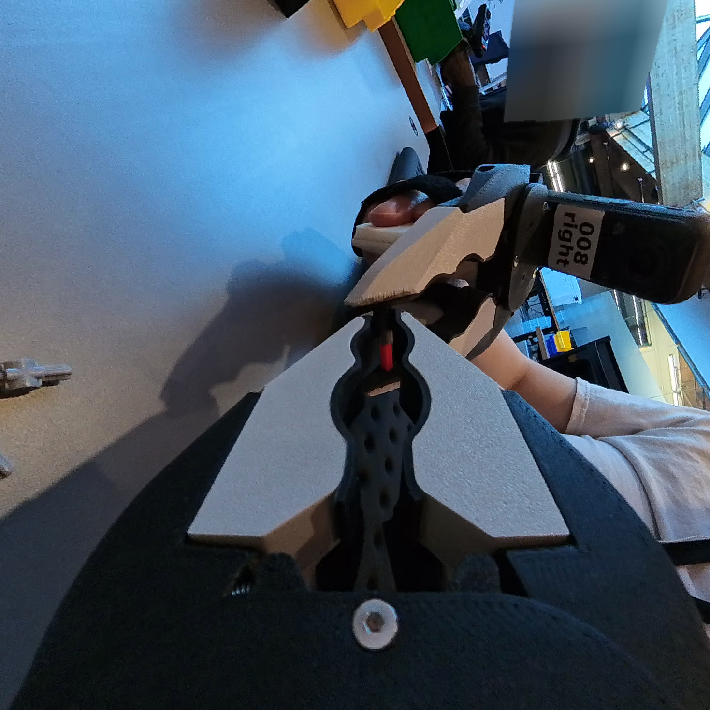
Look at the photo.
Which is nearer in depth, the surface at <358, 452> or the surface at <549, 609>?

The surface at <549, 609> is in front.

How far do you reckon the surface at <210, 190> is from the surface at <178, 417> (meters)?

~0.119 meters

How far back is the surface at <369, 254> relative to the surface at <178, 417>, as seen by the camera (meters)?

0.089 meters farther.

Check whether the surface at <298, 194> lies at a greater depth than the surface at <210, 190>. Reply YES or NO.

YES

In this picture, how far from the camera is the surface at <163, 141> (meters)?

Looks like 0.188 meters.

